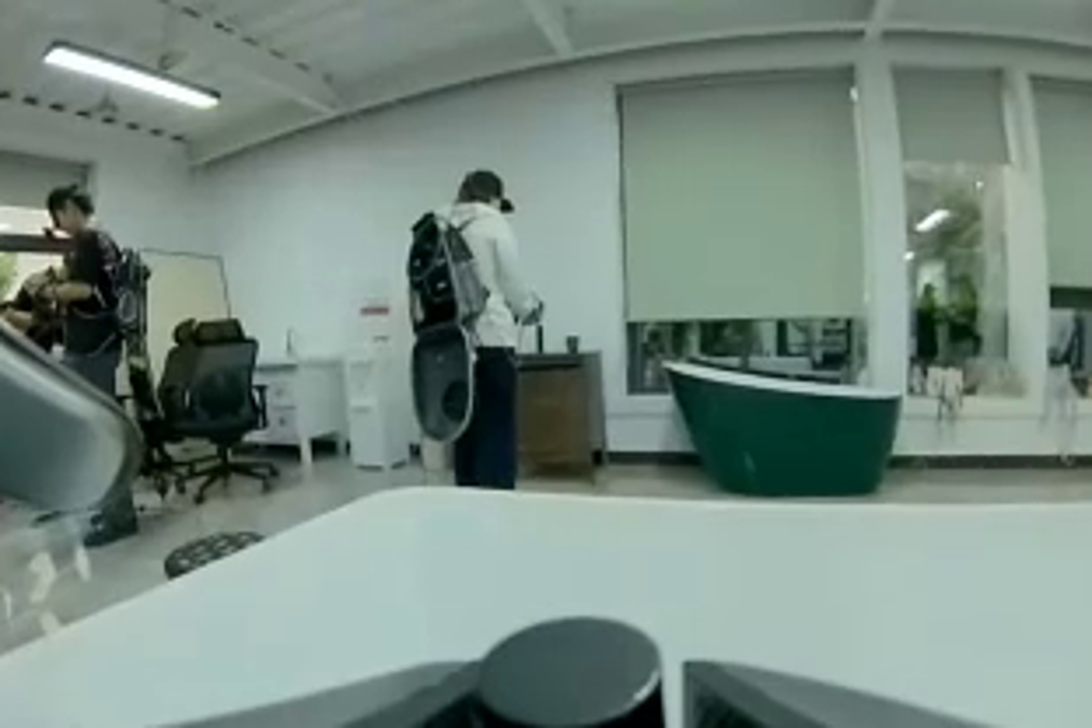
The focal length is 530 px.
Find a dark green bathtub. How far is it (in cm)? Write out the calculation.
Location: (768, 432)
Edges: (686, 424), (890, 454)
Size in the image = √((890 − 686)² + (454 − 424)²) = 206 px
Physical size ≈ 106.6 cm
Distance = focal length × physical size / size in the image = 530 × 106.6 / 206 = 274.3 cm
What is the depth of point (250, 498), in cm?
272.0
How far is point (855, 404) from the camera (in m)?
2.40
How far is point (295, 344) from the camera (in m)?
3.95
